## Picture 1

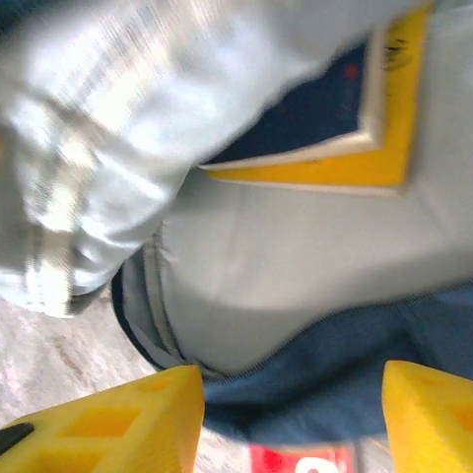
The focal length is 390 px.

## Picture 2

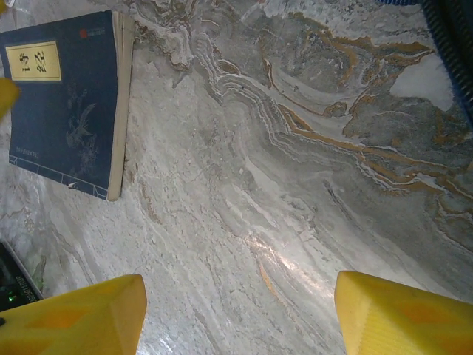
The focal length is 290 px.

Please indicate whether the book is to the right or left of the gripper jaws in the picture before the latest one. right
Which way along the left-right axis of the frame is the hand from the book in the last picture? right
